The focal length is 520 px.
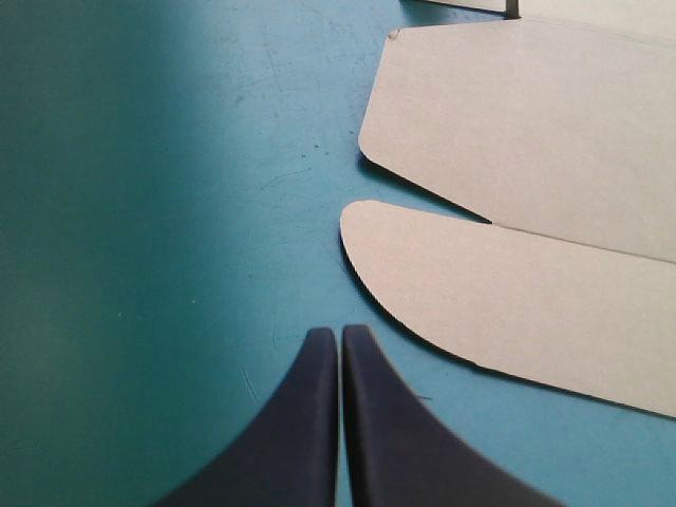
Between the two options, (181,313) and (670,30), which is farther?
(670,30)

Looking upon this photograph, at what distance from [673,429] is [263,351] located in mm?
222

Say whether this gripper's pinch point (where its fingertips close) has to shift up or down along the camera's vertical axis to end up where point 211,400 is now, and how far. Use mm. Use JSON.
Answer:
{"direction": "down", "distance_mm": 59}

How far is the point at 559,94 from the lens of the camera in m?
0.44

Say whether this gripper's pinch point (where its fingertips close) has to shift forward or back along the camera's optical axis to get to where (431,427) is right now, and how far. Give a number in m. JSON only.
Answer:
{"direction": "back", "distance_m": 0.044}

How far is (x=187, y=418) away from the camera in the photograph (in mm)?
267

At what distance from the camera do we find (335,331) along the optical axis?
0.30m

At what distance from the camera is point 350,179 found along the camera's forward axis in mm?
377

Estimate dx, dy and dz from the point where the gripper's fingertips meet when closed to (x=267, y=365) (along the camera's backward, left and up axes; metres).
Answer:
(-0.167, 0.038, -0.045)

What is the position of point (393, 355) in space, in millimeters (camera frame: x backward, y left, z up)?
(-294, -33, -72)

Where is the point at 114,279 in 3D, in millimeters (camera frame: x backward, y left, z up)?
(-314, 131, -31)

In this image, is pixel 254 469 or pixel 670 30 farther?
pixel 670 30

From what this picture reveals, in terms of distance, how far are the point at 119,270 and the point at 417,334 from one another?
18.2cm

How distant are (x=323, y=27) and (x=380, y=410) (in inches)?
18.48

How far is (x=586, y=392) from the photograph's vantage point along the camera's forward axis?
0.29 m

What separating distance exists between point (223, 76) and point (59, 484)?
12.50 inches

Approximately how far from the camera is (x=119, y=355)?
11.23 inches

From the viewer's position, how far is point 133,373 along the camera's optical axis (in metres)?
0.28

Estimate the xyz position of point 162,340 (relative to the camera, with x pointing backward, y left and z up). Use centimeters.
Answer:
(-29.2, 9.6, -6.3)

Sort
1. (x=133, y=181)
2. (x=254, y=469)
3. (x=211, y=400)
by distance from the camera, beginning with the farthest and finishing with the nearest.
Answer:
(x=133, y=181) > (x=211, y=400) > (x=254, y=469)

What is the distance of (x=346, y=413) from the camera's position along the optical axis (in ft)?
0.33

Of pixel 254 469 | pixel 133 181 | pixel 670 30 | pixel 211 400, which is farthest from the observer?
pixel 670 30

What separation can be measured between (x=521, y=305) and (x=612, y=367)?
2.25 inches

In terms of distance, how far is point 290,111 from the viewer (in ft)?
1.38

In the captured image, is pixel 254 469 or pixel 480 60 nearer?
pixel 254 469

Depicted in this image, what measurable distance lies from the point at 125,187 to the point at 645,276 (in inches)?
13.63

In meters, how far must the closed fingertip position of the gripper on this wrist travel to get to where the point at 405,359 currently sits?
0.18
